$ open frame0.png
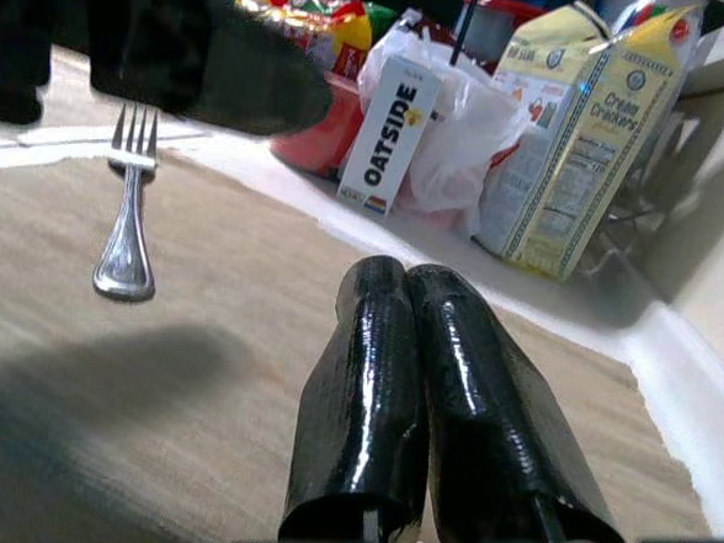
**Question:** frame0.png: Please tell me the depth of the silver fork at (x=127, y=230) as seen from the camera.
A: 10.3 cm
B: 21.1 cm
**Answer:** B

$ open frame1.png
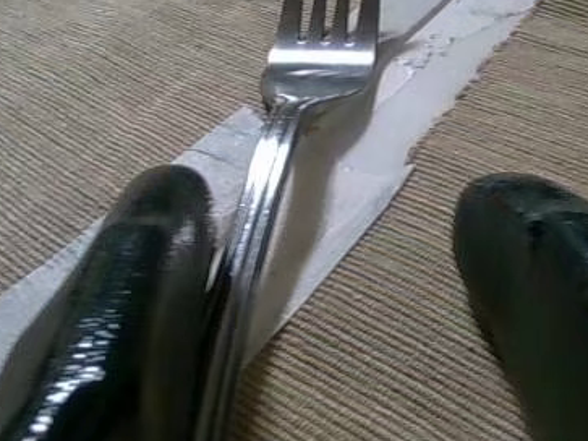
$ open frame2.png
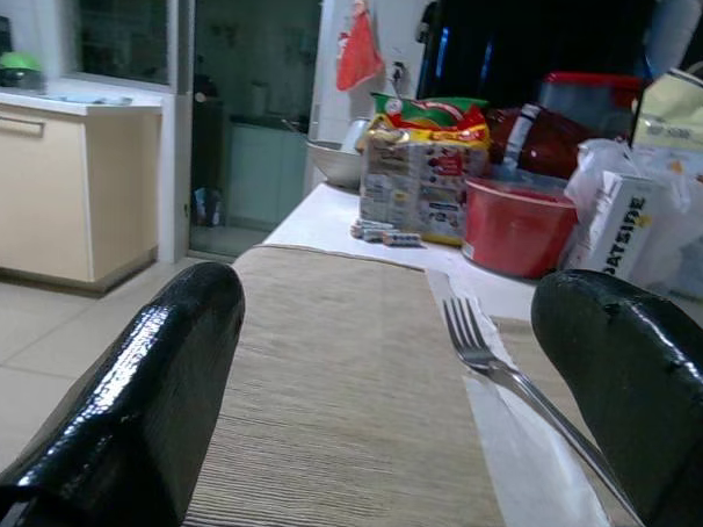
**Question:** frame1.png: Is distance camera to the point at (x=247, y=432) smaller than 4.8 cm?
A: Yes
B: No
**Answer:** B

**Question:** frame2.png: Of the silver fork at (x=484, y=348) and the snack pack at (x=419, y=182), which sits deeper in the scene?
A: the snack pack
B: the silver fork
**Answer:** A

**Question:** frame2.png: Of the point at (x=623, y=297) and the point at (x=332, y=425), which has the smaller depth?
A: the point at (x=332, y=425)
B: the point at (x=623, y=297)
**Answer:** B

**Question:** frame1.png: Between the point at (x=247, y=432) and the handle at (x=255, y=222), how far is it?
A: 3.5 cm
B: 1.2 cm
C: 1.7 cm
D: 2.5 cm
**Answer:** A

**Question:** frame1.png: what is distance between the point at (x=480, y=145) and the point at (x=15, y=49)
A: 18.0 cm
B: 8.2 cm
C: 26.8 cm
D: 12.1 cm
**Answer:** D

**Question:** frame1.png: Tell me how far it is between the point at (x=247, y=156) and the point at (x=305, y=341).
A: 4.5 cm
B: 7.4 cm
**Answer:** A

